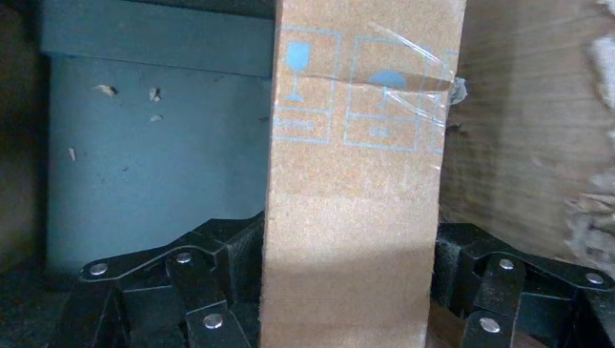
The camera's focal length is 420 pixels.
<question>i need the depth for the box at [355, 194]
Give it in inches. No need to be exact.</question>
<answer>5</answer>
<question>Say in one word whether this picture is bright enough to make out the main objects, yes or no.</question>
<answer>Yes</answer>
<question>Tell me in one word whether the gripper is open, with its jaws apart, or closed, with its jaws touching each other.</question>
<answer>Open</answer>
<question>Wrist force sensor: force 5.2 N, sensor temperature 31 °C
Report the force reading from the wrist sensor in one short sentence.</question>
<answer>The wrist sensor reads a force of 5.2 N.</answer>
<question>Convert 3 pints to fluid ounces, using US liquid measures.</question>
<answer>48 fluid ounces</answer>
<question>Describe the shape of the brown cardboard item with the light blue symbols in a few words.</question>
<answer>Long and rectangular</answer>
<question>please estimate depth for the point at [368, 231]
Give it in inches. No need to be exact.</question>
<answer>5</answer>
